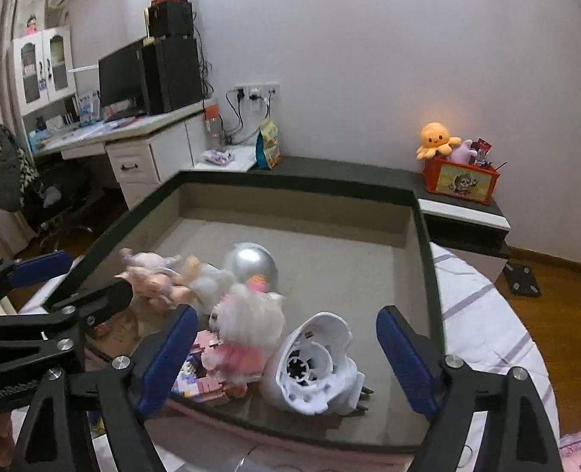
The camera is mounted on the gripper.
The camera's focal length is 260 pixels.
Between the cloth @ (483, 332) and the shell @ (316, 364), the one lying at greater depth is the cloth.
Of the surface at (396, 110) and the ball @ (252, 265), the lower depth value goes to the ball @ (252, 265).
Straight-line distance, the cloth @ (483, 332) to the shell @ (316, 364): 149mm.
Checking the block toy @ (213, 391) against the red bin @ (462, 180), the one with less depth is the block toy.
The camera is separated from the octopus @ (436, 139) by 883mm.
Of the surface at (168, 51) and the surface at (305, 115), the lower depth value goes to the surface at (168, 51).
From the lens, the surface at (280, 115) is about 1178mm away.
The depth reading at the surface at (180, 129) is 1019mm.
